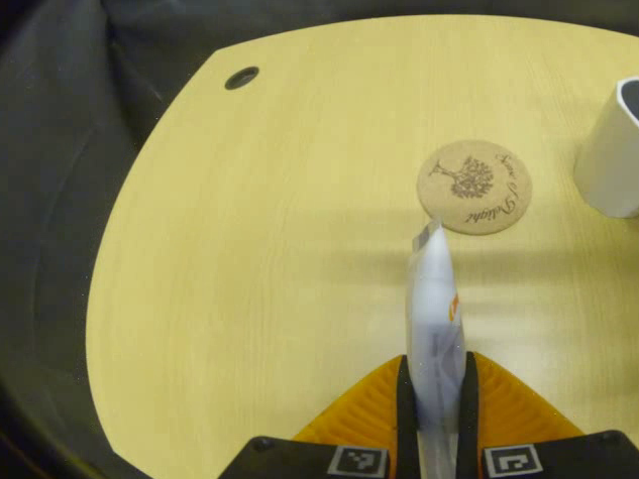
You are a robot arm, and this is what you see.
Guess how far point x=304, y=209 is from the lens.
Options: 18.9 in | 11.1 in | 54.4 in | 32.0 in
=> 11.1 in
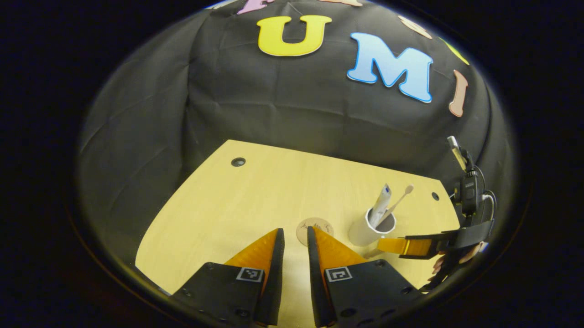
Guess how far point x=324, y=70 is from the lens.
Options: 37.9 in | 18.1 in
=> 18.1 in
